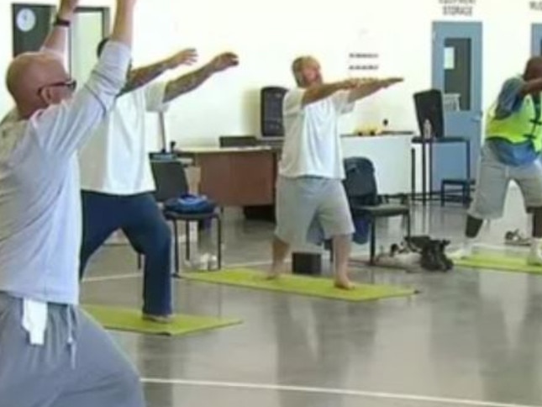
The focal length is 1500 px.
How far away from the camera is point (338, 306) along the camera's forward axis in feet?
31.9

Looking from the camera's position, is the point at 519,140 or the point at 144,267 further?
the point at 519,140

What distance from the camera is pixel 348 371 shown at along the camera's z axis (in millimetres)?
7514

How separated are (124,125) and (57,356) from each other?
156 inches

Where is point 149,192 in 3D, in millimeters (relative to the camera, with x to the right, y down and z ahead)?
(-683, -64, 8493)

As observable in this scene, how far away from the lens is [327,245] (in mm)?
11317

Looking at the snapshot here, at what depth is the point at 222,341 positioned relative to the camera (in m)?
8.42

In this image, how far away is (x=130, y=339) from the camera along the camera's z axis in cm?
847

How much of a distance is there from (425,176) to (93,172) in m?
10.4

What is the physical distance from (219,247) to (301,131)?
2.31m

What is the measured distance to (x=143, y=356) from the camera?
7964 mm

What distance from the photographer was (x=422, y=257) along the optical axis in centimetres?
1166

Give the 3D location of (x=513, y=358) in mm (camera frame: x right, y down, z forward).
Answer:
(1276, 814, 7840)

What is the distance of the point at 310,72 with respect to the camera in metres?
10.1

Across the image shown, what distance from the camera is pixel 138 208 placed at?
27.6ft

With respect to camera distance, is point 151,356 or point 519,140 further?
point 519,140

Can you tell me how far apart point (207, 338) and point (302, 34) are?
8.96 m

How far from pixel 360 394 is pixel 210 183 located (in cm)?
855

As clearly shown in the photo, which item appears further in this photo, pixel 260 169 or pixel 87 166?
pixel 260 169

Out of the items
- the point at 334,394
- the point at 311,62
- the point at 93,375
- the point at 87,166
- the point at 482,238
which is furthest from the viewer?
the point at 482,238

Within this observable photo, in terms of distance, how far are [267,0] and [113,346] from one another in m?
12.3

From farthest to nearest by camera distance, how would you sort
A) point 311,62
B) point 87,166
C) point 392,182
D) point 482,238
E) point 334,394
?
point 392,182
point 482,238
point 311,62
point 87,166
point 334,394

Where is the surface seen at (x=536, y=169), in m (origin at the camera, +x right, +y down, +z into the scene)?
(2.05, -0.26, 11.52)
